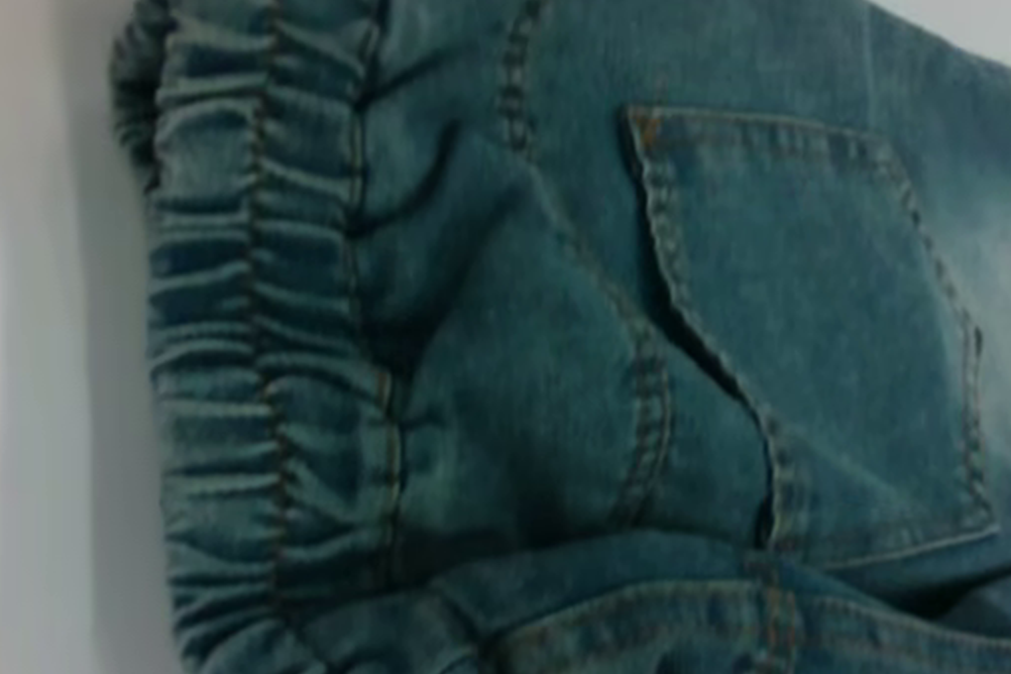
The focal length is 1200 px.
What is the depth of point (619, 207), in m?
0.261
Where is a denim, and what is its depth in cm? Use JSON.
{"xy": [601, 326], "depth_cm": 22.7}
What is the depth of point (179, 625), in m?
0.189
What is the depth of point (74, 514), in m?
0.188
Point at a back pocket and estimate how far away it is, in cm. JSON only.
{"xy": [803, 270], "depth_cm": 29.8}
